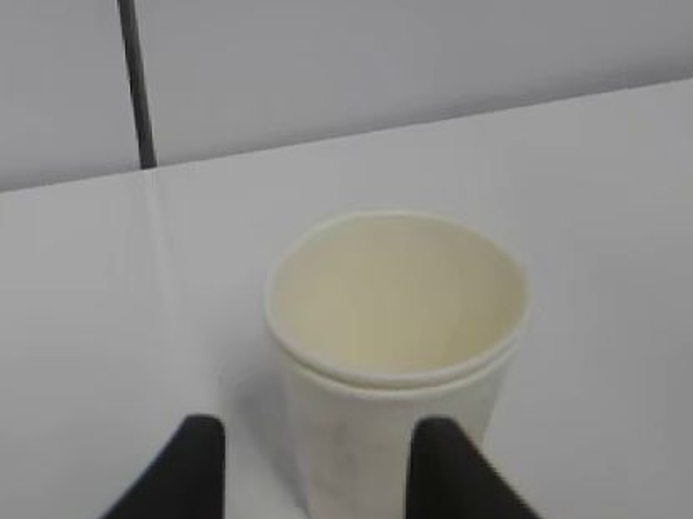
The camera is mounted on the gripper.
how far is point (x=515, y=209) from point (x=159, y=65) in real life
Use millimetres. Answer: 194 mm
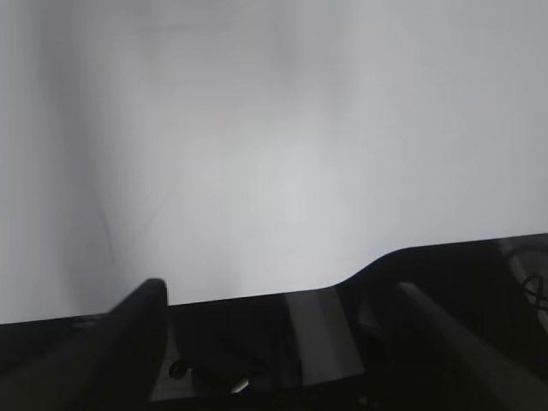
how far is point (x=443, y=128) from point (x=497, y=217) in real life
Use millimetres. Answer: 72 mm
